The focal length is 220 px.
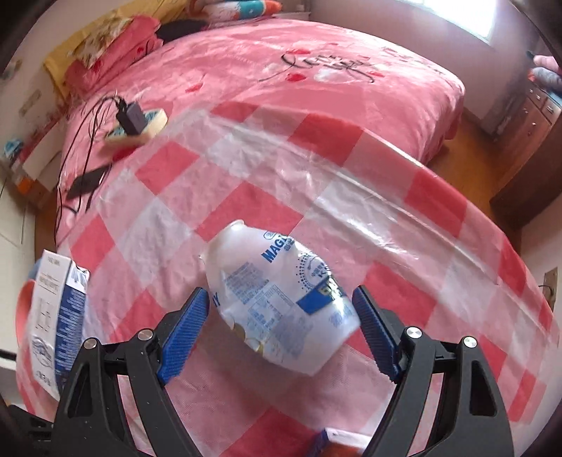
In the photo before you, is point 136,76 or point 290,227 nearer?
point 290,227

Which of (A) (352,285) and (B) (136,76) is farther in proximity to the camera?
(B) (136,76)

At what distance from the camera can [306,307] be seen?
0.096m

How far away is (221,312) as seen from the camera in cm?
10.4

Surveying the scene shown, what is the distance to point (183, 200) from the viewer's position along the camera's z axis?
15.7 cm

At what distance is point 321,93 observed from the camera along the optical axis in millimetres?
372

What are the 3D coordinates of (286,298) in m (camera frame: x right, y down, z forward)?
(0.001, 0.032, 0.101)

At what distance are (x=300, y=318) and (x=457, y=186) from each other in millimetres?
1231

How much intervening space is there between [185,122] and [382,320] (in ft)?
0.852

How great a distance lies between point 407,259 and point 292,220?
0.276ft

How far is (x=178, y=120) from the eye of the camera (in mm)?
214

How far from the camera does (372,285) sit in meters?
0.124

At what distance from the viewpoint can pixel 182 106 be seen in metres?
0.407

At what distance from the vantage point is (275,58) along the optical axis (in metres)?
0.497

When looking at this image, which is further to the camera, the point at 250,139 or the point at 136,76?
the point at 136,76

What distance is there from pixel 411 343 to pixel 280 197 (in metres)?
0.124

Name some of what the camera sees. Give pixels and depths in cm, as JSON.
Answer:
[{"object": "white plastic yogurt bottle", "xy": [281, 298], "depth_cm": 10.2}, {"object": "bed", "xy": [316, 70], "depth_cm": 44.1}]

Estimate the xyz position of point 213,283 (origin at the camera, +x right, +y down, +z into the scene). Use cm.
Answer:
(-3.7, 2.7, 11.0)
